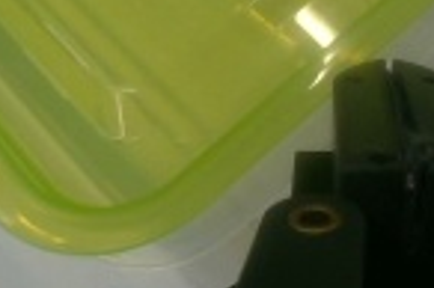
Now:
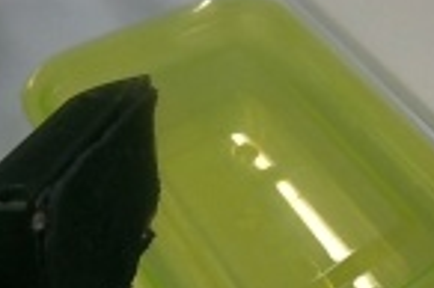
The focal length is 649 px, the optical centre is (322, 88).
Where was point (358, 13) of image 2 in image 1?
out of view
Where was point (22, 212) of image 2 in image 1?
on the gripper
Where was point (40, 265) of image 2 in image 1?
on the gripper
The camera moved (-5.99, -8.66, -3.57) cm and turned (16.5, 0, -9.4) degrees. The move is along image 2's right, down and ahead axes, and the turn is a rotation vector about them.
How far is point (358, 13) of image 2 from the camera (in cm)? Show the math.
Same point in image 1: out of view, so can't triangulate
Depth ≈ 33.2 cm
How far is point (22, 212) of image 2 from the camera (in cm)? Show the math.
Same point in image 1: it moves with the camera, so can't triangulate
Depth ≈ 6.3 cm
